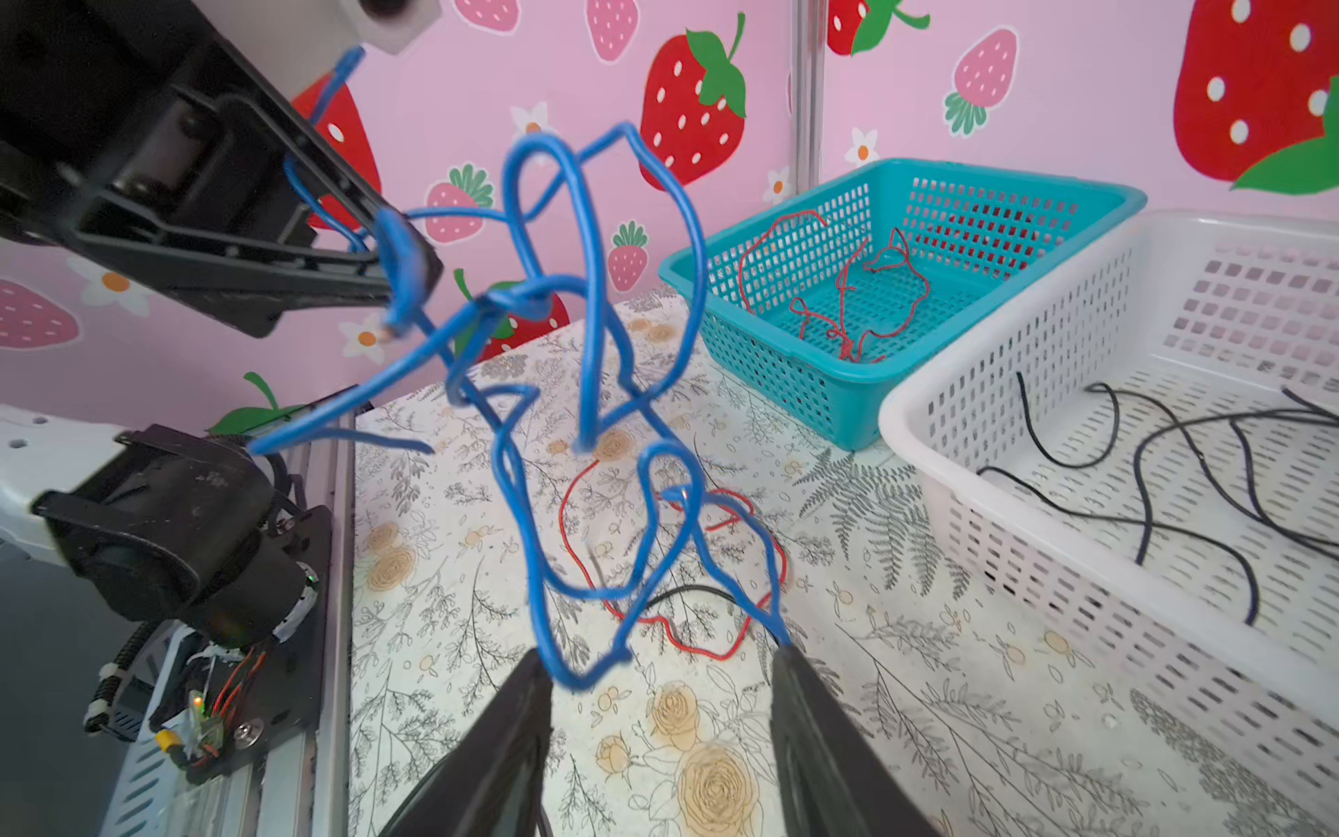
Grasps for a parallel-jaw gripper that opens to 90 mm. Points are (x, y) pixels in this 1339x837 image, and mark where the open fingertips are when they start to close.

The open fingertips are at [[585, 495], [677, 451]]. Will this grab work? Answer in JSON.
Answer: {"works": false, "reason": "off_balance"}

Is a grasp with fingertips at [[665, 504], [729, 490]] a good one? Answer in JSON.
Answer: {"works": true}

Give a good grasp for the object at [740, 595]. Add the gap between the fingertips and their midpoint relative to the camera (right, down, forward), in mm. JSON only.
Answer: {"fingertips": [[615, 540], [723, 493]], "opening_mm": 81, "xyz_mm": [6, 71, 327]}

